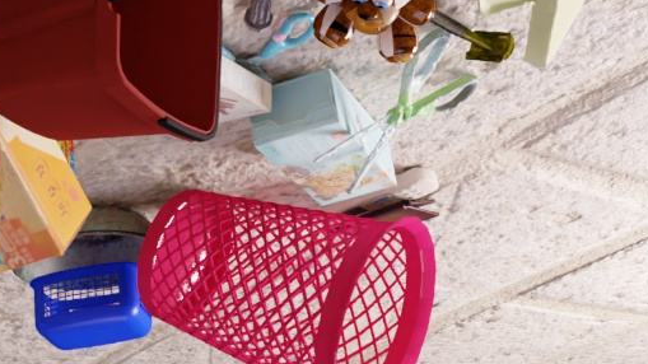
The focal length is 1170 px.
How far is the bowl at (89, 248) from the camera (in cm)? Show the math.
Edges: (14, 270), (141, 246)
Physical span parallel to the image plane ~ 12.8 cm
Apparent span = sqrt((141 - 14)**2 + (270 - 246)**2) = 129 px
Distance from the camera = focal length * physical span / apparent span = 1170 * 12.8 / 129 = 116.1 cm
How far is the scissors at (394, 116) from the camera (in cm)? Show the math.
Edges: (317, 165), (449, 33)
Physical span parallel to the image plane ~ 15.0 cm
Apparent span = sqrt((449 - 317)**2 + (165 - 33)**2) = 187 px
Distance from the camera = focal length * physical span / apparent span = 1170 * 15.0 / 187 = 93.9 cm
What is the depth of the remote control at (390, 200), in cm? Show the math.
Edges: (324, 207), (439, 209)
Physical span parallel to the image plane ~ 11.6 cm
Apparent span = sqrt((439 - 324)**2 + (209 - 207)**2) = 115 px
Distance from the camera = focal length * physical span / apparent span = 1170 * 11.6 / 115 = 118.0 cm
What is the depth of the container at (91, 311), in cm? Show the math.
Edges: (34, 318), (140, 299)
Physical span parallel to the image plane ~ 10.8 cm
Apparent span = sqrt((140 - 34)**2 + (318 - 299)**2) = 108 px
Distance from the camera = focal length * physical span / apparent span = 1170 * 10.8 / 108 = 117.0 cm
